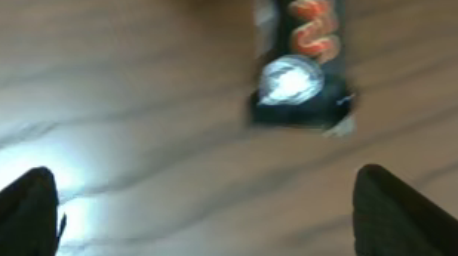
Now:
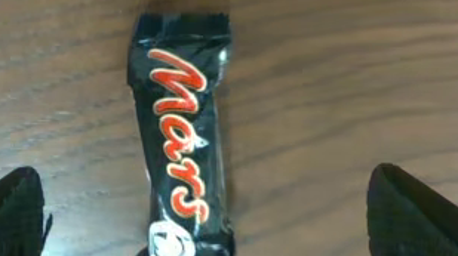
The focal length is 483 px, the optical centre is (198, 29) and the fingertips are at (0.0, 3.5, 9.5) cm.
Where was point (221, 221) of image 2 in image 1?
[341, 64]
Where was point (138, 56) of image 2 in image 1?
out of view
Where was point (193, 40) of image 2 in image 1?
out of view
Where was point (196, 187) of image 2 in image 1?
[322, 25]
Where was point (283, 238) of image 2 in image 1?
[396, 93]
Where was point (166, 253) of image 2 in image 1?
[280, 94]
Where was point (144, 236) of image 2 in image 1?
[255, 80]
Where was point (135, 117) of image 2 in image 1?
out of view
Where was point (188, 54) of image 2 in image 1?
out of view
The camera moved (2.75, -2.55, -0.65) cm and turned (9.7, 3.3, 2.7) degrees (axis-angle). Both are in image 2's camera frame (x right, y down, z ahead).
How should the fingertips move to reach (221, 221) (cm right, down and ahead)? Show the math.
Same point in image 1: (341, 64)
Lens distortion: small
With the camera's turn undone = (341, 64) rotated by (-9.7, -3.3, -2.7) degrees = (318, 141)
Shift in x = 318 - 221 = 97 px
Pixels from centre = 318 - 198 = 120 px
Depth = (focal length * move right - pixels from centre * move ahead) / shift = (483 * 2.75 - 120 * (-0.65)) / 97 = (1328.25 - (-78)) / 97 = 1406.25 / 97 = 14.5 cm
Right of the camera = (x - centre x) * depth / focal length = (221 - 198) * 14.5 / 483 = 0.7 cm
Down from the camera = (y - centre y) * depth / focal length = (221 - 29) * 14.5 / 483 = 5.8 cm
Offset = (right, down, depth) - fingertips = (0.7, 5.8, 14.5) - (0.0, 3.5, 9.5) = (0.7, 2.3, 5.0) cm
Would the fingertips close on that exact spot? no
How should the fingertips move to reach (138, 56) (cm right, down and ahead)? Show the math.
Same point in image 1: out of view, so can't triangulate
Depth ~ 14.5 cm
Right of the camera = (x - centre x) * depth / focal length = (138 - 198) * 14.5 / 483 = -1.8 cm
Down from the camera = (y - centre y) * depth / focal length = (56 - 29) * 14.5 / 483 = 0.8 cm
Offset = (right, down, depth) - fingertips = (-1.8, 0.8, 14.5) - (0.0, 3.5, 9.5) = (-1.8, -2.7, 5.0) cm
Would the fingertips close on that exact spot? no
